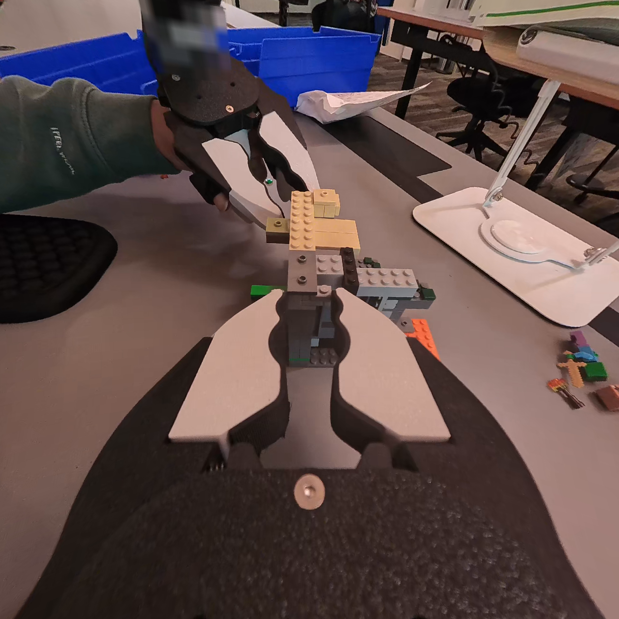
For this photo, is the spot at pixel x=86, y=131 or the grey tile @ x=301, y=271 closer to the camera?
The grey tile @ x=301, y=271

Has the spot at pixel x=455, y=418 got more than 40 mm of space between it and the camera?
Yes

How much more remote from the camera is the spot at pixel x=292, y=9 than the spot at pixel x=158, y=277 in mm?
4543 mm

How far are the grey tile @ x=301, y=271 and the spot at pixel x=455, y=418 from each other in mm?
103 mm

